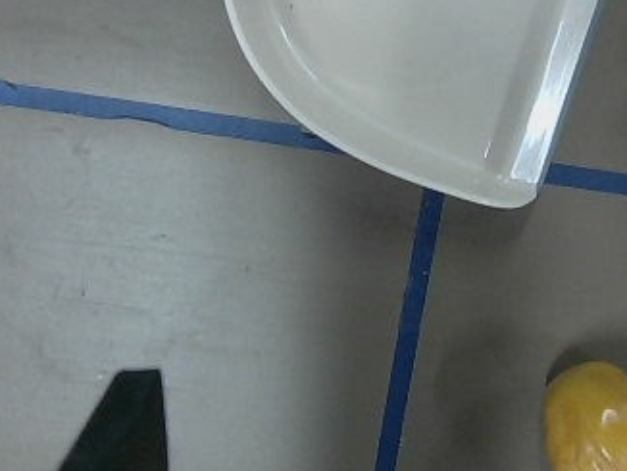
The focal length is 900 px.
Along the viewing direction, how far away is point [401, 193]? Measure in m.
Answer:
0.40 m
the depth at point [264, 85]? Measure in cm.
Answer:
39 cm
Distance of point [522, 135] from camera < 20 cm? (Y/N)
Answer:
N
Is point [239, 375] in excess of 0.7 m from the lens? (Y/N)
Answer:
N
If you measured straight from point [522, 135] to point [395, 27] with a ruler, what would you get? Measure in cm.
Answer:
7 cm
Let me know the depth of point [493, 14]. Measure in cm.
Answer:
38 cm
